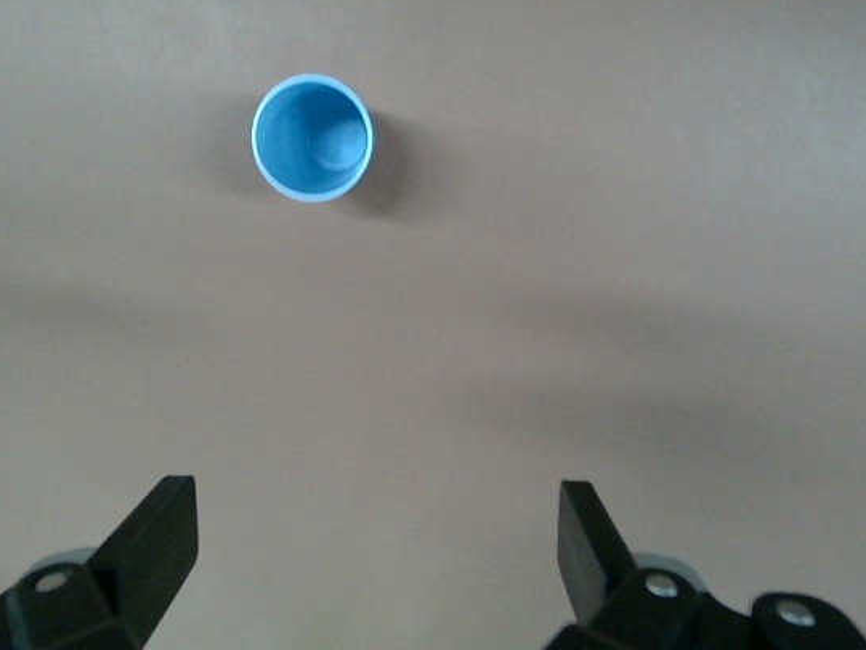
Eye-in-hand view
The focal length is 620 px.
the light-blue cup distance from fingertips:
0.375 meters
